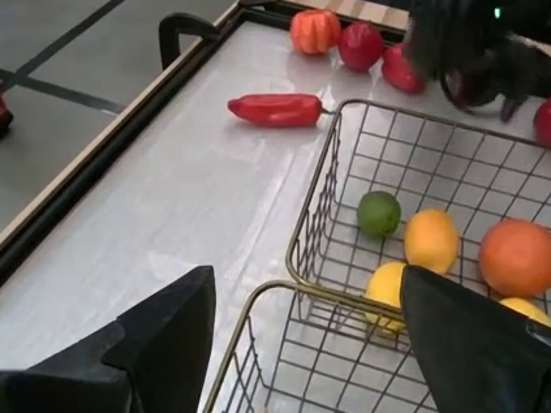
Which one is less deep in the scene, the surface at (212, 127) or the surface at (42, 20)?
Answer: The surface at (212, 127).
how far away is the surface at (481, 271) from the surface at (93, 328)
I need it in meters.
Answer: 0.381 m.
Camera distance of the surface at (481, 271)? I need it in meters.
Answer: 0.429 m.
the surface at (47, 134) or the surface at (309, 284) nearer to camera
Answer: The surface at (309, 284).
